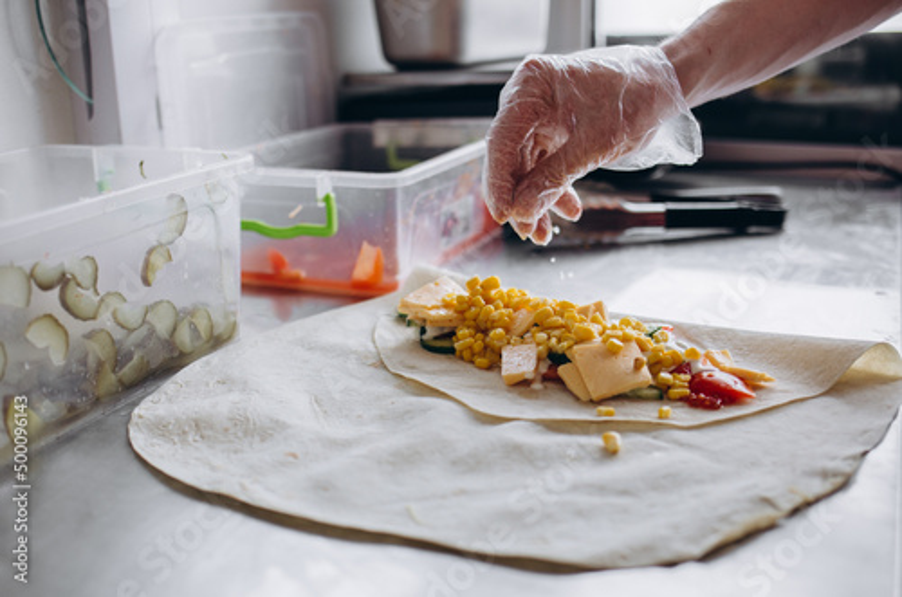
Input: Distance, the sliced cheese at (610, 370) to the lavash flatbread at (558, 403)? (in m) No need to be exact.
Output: 0.03m.
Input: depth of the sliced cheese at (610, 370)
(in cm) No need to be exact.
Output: 71cm.
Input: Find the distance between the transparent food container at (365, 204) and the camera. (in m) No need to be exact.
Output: 0.87m.
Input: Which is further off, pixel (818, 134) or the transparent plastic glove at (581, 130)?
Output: Pixel (818, 134).
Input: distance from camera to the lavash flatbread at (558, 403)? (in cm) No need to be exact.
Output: 71cm.
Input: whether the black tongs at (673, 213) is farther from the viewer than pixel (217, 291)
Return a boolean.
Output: True
